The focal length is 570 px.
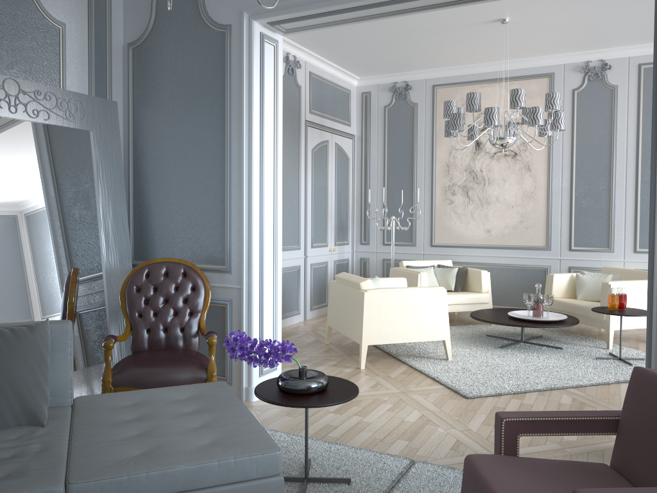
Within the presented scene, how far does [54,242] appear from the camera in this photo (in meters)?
3.11

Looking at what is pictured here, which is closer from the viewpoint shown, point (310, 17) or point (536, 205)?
point (310, 17)

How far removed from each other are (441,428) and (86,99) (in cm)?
273

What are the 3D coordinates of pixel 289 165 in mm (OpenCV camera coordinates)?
(-381, -699, 5581)

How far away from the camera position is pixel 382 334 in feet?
13.4

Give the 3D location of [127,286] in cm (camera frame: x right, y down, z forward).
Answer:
(-113, 28, 320)

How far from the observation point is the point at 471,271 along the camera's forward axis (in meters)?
5.78

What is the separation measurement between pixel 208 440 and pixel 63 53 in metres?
2.52

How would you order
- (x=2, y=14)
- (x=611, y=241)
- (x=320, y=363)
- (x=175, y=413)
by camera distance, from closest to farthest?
(x=175, y=413) < (x=2, y=14) < (x=320, y=363) < (x=611, y=241)

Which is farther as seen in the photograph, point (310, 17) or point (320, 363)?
point (320, 363)

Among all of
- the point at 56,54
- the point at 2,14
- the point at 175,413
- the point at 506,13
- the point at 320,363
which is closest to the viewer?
the point at 175,413

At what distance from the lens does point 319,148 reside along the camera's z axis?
6126 mm

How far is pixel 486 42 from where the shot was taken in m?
5.42

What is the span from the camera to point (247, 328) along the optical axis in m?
3.31

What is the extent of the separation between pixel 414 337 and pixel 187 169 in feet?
6.56

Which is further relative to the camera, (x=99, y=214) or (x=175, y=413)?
(x=99, y=214)

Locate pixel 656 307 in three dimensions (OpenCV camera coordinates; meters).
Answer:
(1.36, 0.29, 2.36)

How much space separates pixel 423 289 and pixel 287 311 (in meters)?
1.81

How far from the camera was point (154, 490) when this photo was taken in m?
1.57

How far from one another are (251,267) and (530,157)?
3.89m

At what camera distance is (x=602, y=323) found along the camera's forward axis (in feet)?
15.5

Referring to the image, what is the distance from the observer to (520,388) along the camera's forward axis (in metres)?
3.56

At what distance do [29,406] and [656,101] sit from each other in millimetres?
2684
